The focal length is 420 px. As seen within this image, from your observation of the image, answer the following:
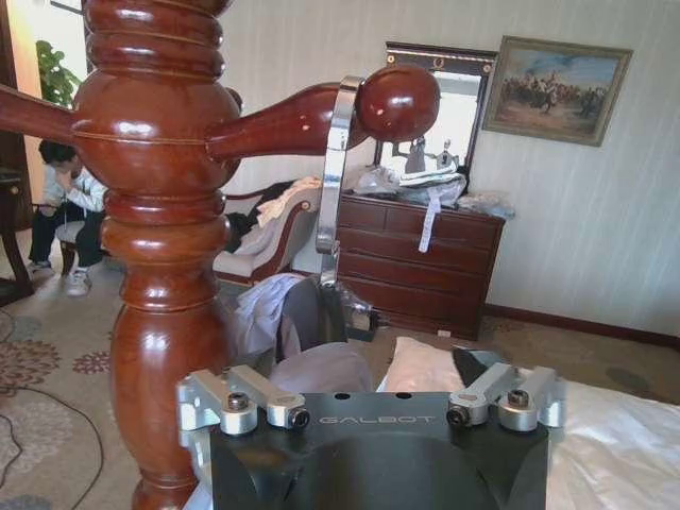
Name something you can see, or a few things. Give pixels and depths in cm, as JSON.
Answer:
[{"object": "reddish wooden coat stand", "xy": [159, 244], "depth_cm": 22.6}]

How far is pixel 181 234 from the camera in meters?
0.230

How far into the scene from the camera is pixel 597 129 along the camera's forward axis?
114.15 inches

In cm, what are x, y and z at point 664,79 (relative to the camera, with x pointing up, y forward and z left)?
(119.9, 274.8, -213.2)

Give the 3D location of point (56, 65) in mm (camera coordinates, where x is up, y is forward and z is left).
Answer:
(2048, 4352, 2994)

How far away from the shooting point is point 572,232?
314.6 cm

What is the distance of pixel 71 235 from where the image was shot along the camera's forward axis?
120.23 inches

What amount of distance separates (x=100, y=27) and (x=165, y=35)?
3.1 cm

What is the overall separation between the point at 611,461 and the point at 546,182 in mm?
2410

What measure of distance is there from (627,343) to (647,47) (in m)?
2.117

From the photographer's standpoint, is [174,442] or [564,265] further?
[564,265]

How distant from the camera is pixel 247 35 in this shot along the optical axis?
3140 mm

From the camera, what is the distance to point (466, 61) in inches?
113.75

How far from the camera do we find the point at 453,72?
115.25 inches

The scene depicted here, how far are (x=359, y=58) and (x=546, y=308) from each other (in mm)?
2423

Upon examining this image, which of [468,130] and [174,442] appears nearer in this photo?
[174,442]

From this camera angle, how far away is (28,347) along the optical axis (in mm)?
2264

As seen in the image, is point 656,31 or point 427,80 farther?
point 656,31
